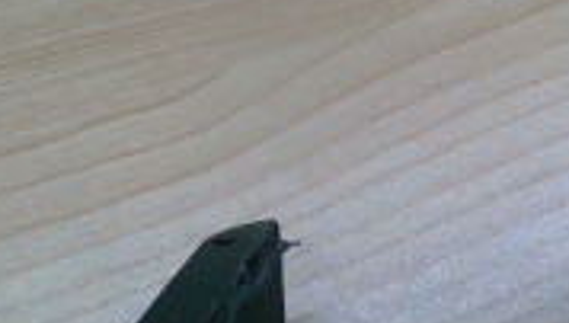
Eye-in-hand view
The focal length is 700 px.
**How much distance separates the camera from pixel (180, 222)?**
12.5 cm.

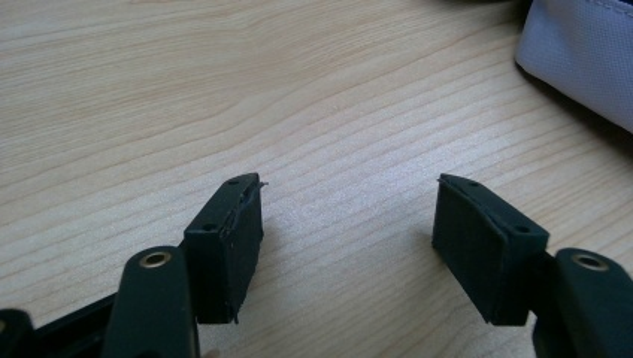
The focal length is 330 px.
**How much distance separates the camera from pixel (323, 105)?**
13.8 cm.

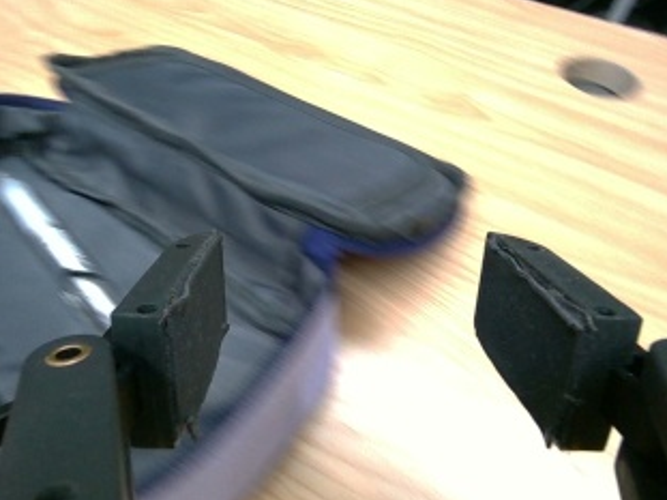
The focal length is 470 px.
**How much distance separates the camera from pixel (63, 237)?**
19.9 cm.

